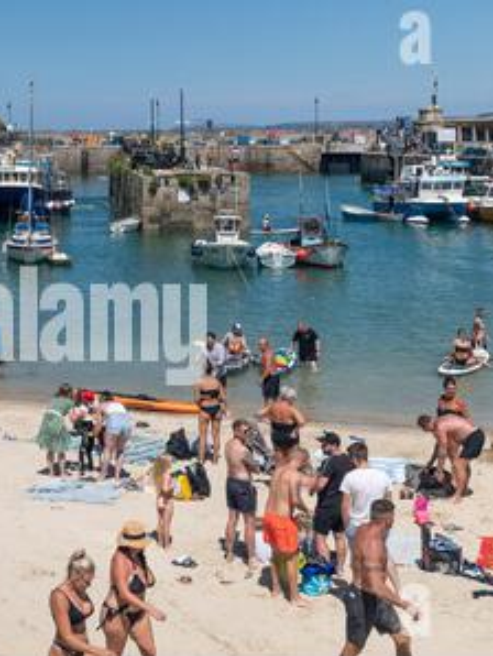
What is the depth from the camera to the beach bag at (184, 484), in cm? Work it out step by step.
Edges: (182, 472), (184, 500)
True span across the view: about 34.8 cm
Span in pixels = sqrt((184 - 182)^2 + (500 - 472)^2) = 28 px
Focal length: about 1180 px
Depth = focal length * true span / span in pixels = 1180 * 34.8 / 28 = 1466.6 cm
